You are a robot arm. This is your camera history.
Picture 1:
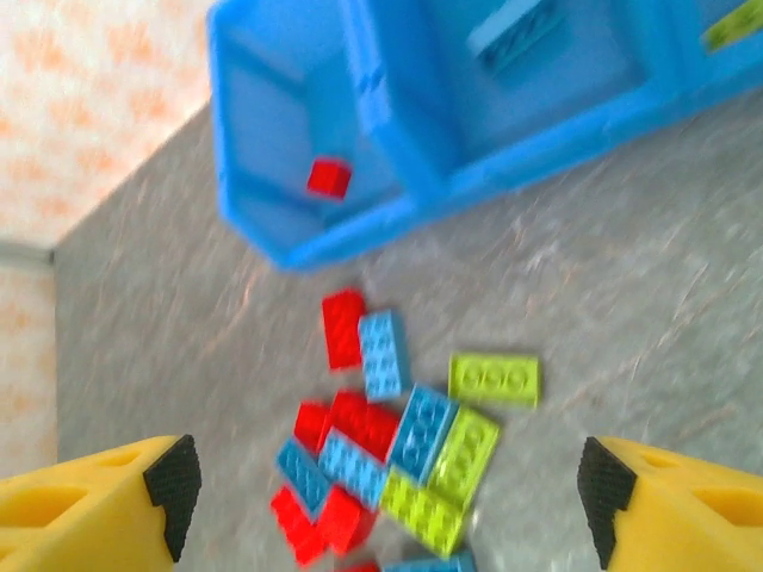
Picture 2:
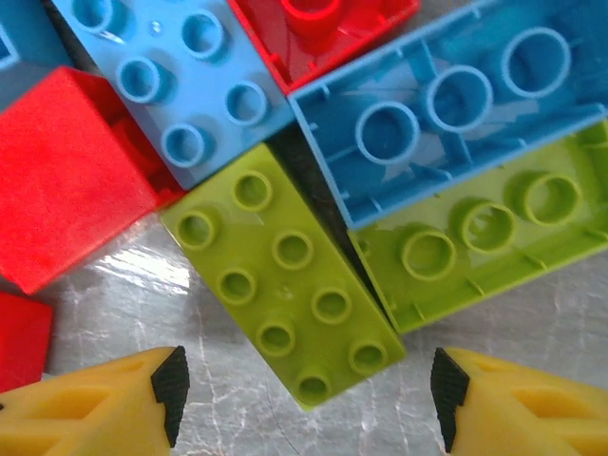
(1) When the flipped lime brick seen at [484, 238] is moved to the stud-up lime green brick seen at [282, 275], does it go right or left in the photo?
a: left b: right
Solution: a
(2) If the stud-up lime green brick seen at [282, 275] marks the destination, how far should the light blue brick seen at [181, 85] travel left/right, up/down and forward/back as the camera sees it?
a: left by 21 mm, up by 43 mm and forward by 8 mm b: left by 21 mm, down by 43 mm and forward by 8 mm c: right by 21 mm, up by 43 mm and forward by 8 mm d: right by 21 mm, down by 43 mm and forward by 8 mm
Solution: d
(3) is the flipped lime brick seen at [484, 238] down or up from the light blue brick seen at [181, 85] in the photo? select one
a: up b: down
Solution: b
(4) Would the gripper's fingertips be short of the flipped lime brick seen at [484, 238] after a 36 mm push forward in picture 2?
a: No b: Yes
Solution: a
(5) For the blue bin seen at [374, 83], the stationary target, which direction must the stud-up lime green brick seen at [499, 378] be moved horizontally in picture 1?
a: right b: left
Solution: b
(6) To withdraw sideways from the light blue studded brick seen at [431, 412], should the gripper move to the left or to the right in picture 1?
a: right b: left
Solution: b
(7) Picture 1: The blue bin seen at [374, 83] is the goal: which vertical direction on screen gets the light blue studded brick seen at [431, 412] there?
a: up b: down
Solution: a
